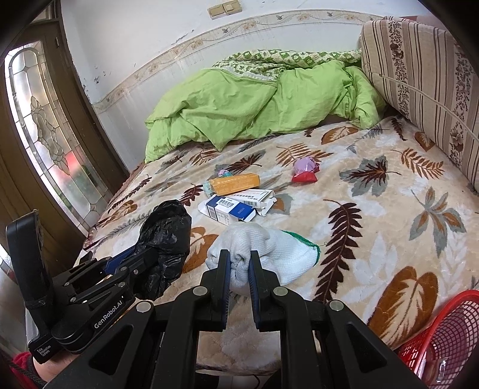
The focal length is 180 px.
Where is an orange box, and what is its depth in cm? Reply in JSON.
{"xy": [221, 185], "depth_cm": 38.2}
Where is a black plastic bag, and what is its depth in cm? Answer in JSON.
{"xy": [165, 231], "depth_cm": 18.4}
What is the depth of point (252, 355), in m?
0.172
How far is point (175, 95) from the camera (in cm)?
68.4
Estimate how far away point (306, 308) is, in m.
0.063
